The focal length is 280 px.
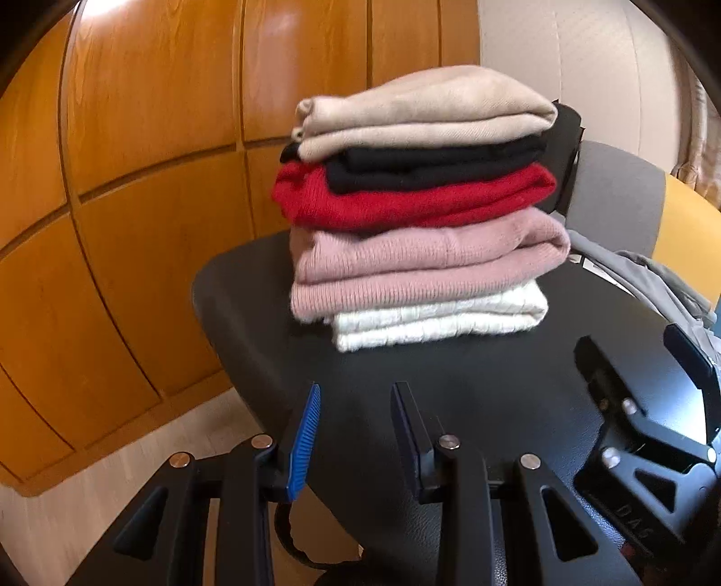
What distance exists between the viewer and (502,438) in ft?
0.501

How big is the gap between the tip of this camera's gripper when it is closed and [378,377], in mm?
71

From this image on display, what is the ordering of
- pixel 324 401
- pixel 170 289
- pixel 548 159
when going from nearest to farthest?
pixel 324 401 < pixel 170 289 < pixel 548 159

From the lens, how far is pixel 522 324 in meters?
0.221

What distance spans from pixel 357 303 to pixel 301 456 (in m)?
0.114

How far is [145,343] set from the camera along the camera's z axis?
1.735 feet

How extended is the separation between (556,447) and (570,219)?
0.928m

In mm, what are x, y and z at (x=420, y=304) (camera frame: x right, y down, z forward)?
(46, -7, 190)

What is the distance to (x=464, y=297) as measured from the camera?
0.629 feet

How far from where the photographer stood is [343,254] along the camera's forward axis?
0.163 m

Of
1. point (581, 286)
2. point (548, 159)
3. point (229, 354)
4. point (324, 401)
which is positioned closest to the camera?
point (324, 401)

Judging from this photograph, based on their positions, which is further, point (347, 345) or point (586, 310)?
point (586, 310)

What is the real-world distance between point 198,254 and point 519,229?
594 millimetres

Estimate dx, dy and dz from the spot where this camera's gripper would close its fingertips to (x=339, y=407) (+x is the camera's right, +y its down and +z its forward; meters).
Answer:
(-0.010, 0.027, 0.046)

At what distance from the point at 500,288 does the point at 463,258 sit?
0.044m

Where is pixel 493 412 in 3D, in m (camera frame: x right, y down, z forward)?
(0.098, 0.070, 0.170)

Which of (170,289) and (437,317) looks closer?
(437,317)

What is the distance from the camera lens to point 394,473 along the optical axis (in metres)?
0.139

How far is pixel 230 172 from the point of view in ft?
1.598

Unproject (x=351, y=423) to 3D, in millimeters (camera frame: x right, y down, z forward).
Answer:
(-2, 70, 167)

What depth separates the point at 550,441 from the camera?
0.473ft

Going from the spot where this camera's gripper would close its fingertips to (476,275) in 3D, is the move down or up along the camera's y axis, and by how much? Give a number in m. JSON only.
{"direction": "up", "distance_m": 0.062}

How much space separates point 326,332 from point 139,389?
670mm

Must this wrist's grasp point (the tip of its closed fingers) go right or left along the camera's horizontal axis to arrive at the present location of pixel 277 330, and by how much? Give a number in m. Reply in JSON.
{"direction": "left", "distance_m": 0.066}

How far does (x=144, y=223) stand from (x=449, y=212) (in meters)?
0.554

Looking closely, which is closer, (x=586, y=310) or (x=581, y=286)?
(x=586, y=310)

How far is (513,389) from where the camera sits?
185 millimetres
